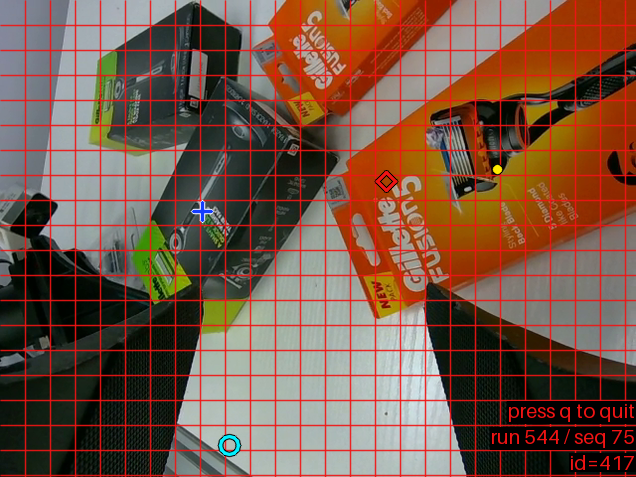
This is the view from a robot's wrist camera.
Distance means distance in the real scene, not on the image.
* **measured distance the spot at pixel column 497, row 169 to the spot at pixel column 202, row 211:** 20.1 cm
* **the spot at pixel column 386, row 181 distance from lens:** 23.2 cm
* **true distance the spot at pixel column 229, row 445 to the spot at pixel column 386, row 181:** 25.8 cm
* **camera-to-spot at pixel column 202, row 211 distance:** 28.9 cm
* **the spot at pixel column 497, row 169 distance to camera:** 19.4 cm
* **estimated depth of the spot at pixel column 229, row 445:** 32.7 cm
